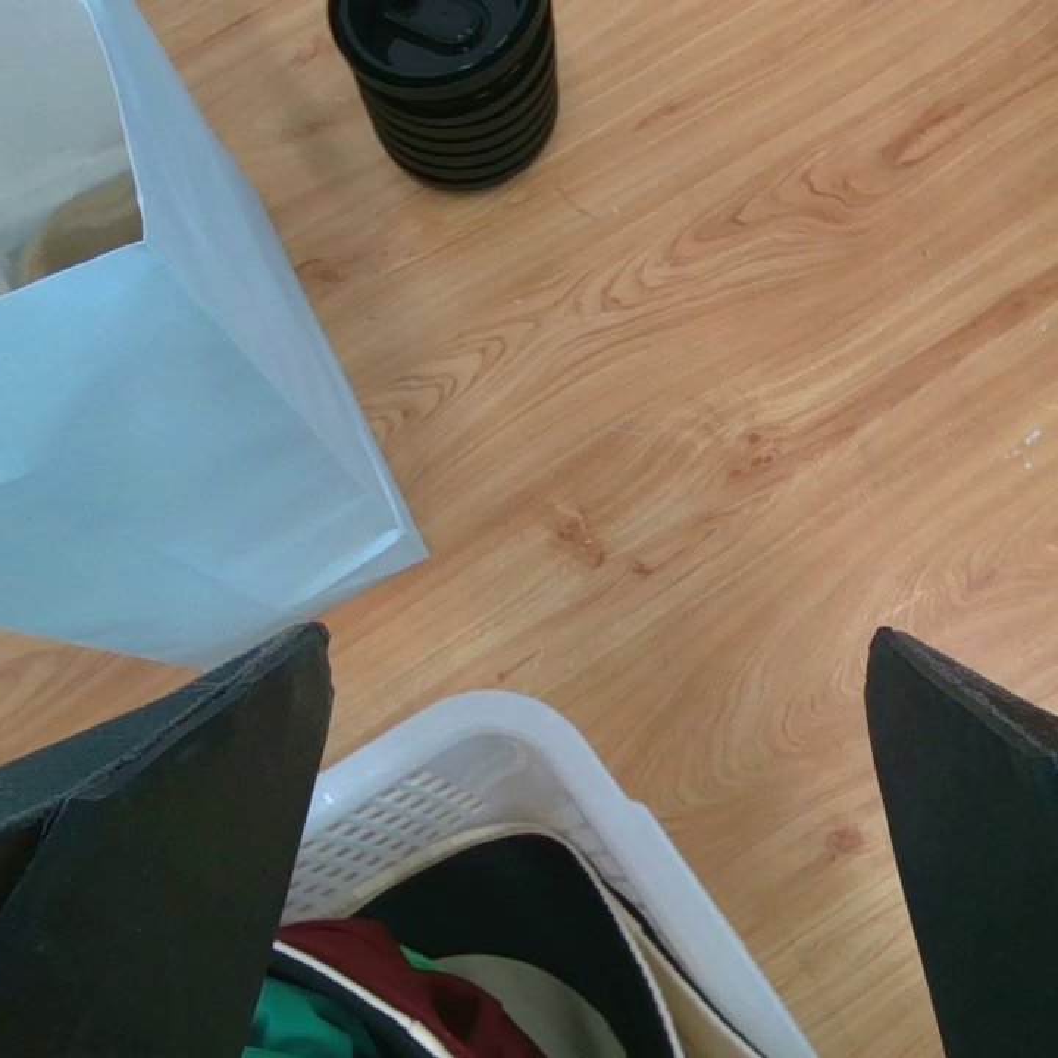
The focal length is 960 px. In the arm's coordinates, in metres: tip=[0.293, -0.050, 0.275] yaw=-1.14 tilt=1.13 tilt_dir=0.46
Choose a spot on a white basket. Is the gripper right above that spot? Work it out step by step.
White basket: at (487, 761)
Where the gripper would land: (634, 738)
Gap right in the picture ~ -0.050 m
Gap up in the picture ~ -0.012 m
Picture right, in the arm's axes = (cos(yaw), sin(yaw)) = (cos(-1.14), sin(-1.14)) = (0.418, -0.909)
Picture up, in the arm's axes = (-sin(yaw), cos(yaw)) = (0.909, 0.418)
Move = gap right * picture right + gap up * picture up = -0.050 * (0.418, -0.909) + (-0.012) * (0.909, 0.418) = (-0.032, 0.040) m
New position = tip + move = (0.293, -0.050) + (-0.032, 0.040) = (0.261, -0.010) m
Distance to move = sqrt((-0.032)**2 + 0.040**2) = 0.051 m
Lined up (within 0.02 m)? 0.051 >= 0.02, so no
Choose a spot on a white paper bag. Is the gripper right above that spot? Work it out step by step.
White paper bag: at (62, 457)
Where the gripper would land: (634, 738)
Gap right in the picture ~ -0.123 m
Gap up in the picture ~ 0.050 m
Picture right, in the arm's axes = (cos(yaw), sin(yaw)) = (cos(-1.14), sin(-1.14)) = (0.418, -0.909)
Picture up, in the arm's axes = (-sin(yaw), cos(yaw)) = (0.909, 0.418)
Move = gap right * picture right + gap up * picture up = -0.123 * (0.418, -0.909) + 0.050 * (0.909, 0.418) = (-0.006, 0.133) m
New position = tip + move = (0.293, -0.050) + (-0.006, 0.133) = (0.287, 0.083) m
Distance to move = sqrt((-0.006)**2 + 0.133**2) = 0.133 m
Lined up (within 0.02 m)? 0.133 >= 0.02, so no
